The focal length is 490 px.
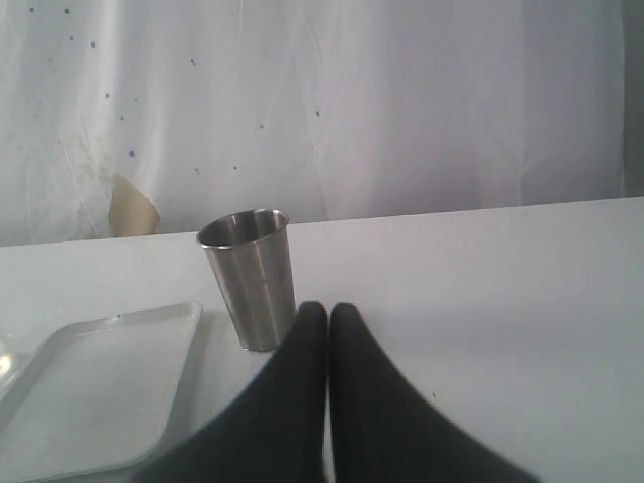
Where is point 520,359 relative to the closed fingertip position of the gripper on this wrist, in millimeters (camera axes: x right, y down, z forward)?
(138, 63, 230)

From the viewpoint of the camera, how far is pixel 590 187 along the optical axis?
63.9cm

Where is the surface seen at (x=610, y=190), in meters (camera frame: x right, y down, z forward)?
(0.366, -0.039, 0.635)

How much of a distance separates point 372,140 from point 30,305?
488mm

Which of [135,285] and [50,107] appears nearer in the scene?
[135,285]

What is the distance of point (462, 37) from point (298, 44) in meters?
0.214

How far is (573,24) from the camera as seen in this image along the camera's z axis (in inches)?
23.09

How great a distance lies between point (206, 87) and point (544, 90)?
46.0 cm

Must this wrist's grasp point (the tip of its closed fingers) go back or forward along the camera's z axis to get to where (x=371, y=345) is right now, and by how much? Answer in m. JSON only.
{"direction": "back", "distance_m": 0.025}

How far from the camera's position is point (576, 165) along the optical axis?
2.078ft

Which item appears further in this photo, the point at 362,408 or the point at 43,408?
the point at 43,408

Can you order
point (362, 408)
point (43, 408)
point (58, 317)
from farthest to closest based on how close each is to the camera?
point (58, 317)
point (43, 408)
point (362, 408)

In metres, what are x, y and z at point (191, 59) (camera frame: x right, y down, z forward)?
(-0.188, -0.234, 0.724)

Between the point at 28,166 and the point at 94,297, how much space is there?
39.7 centimetres

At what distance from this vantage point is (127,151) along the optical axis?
80.8 cm

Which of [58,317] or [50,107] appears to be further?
[50,107]

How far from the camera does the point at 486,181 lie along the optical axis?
2.185 ft

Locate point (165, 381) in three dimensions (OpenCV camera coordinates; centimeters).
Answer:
(-12.9, 13.3, 41.3)

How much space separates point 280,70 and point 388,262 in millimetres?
323

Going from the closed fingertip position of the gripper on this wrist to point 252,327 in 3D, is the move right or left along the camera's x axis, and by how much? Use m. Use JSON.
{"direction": "left", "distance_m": 0.060}

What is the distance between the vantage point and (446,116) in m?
0.653

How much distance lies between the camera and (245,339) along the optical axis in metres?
0.425

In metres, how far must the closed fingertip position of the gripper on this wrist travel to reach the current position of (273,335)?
0.313

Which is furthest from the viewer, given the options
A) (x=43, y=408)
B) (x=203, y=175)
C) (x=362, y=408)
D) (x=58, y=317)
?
(x=203, y=175)

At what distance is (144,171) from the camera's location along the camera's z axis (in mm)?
813

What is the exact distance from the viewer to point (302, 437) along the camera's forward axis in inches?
2.58

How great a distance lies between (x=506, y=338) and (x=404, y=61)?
40.1cm
